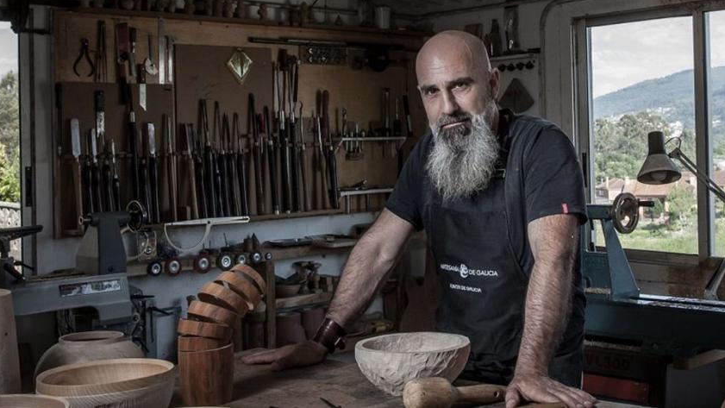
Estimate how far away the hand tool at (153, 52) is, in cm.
609.0
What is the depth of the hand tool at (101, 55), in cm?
585.9
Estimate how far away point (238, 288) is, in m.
2.17
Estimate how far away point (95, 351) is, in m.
2.17
